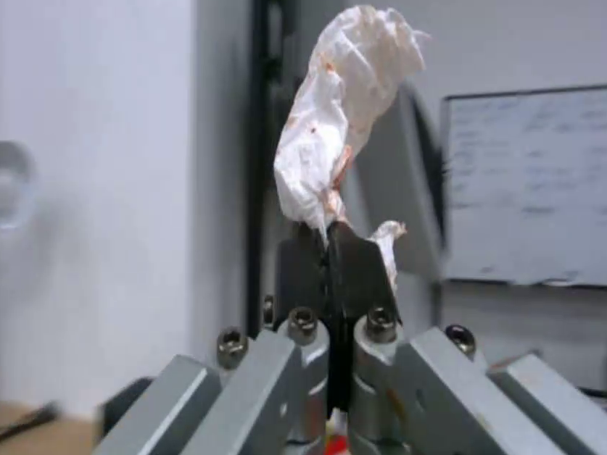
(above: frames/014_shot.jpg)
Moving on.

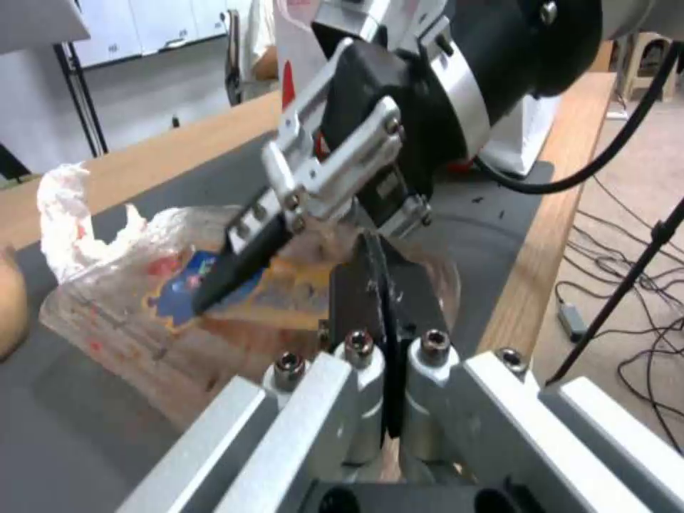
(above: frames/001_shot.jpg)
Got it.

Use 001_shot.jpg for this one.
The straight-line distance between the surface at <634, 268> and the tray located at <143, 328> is 1.1m.
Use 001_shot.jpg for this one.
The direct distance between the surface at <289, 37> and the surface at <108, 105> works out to 2.7m.
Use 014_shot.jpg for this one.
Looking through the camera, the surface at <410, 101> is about 1.4m away.
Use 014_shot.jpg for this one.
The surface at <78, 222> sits 0.8m from the camera.
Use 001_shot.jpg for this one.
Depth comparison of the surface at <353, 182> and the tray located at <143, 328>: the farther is the tray located at <143, 328>.
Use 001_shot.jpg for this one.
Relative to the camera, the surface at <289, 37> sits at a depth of 0.4m.
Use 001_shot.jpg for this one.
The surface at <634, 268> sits 0.9m from the camera.
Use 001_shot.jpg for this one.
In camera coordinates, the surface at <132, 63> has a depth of 2.5m.
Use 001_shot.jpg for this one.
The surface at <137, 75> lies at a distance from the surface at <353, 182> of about 3.0m.
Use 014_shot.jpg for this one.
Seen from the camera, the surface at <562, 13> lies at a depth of 2.2m.
